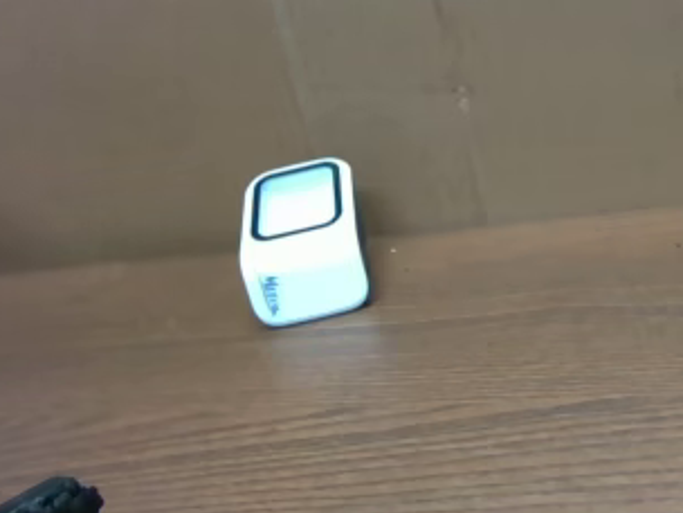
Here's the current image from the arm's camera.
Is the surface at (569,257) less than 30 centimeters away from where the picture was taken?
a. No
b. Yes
a.
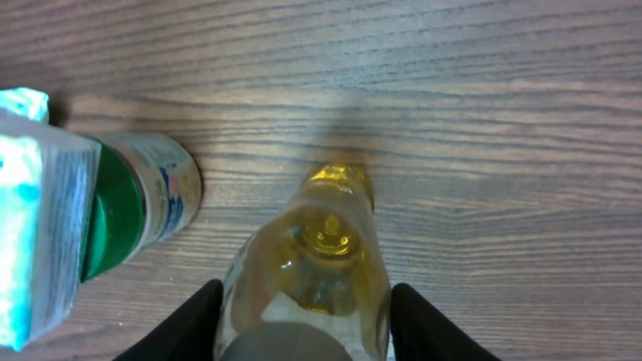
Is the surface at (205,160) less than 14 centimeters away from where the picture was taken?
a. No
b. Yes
a.
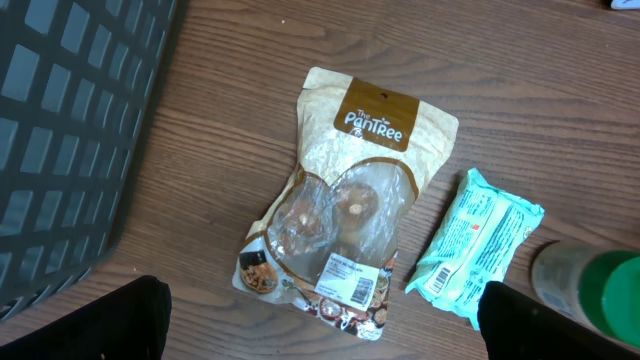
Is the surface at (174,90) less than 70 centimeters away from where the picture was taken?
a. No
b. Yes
b.
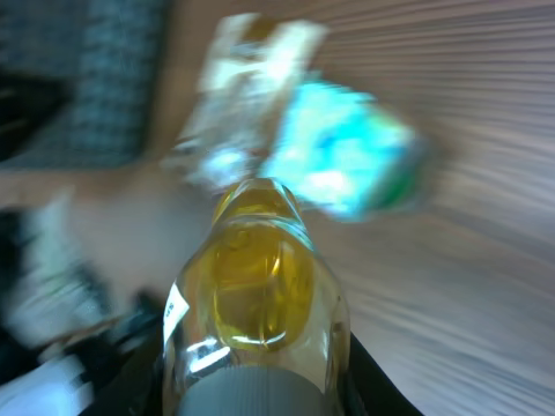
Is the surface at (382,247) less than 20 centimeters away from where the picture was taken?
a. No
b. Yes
a.
